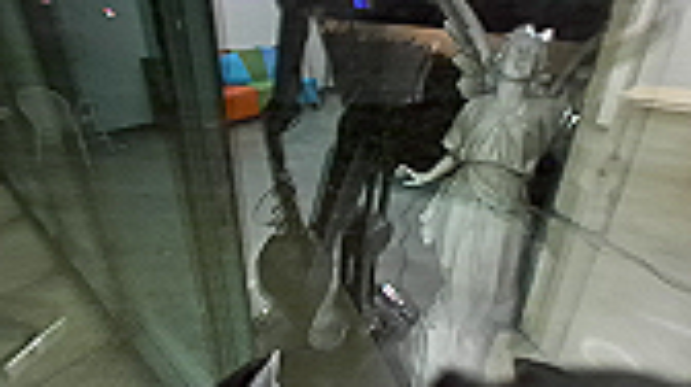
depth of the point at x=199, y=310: 91.9 centimeters
